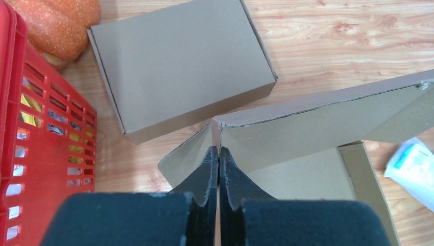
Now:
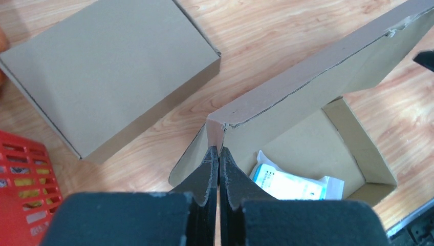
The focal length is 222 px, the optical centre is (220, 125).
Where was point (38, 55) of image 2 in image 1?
[120, 35]
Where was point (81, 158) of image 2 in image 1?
[124, 132]
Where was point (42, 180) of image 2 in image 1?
[86, 141]
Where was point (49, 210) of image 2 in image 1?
[84, 170]
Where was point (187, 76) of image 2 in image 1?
[240, 89]
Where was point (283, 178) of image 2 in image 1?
hidden
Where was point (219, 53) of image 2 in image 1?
[276, 77]
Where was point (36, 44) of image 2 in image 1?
[122, 26]
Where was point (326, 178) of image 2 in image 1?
hidden
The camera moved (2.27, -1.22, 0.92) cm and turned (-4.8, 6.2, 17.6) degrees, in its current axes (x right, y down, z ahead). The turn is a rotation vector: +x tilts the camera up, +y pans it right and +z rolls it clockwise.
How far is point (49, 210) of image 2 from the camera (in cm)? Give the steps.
Same point in image 1: (84, 170)
Lens distortion: small
Without the rotation = (84, 170) rotated by (4.8, -6.2, -17.6) degrees = (71, 198)
Shift in x = 71 − 49 = 22 px
Pixels from centre = 71 − 220 = -149 px
Depth = (focal length × move right − pixels from centre × move ahead) / shift = (222 × 2.27 − (-149) × 0.92) / 22 = (503.94 − (-137.08)) / 22 = 641.02 / 22 = 29.1 cm
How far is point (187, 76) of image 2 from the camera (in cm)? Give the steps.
Same point in image 1: (240, 89)
Lens distortion: small
Without the rotation = (240, 89) rotated by (4.8, -6.2, -17.6) degrees = (202, 69)
Shift in x = 202 − 187 = 15 px
Pixels from centre = 202 − 220 = -18 px
Depth = (focal length × move right − pixels from centre × move ahead) / shift = (222 × 2.27 − (-18) × 0.92) / 15 = (503.94 − (-16.56)) / 15 = 520.5 / 15 = 34.7 cm
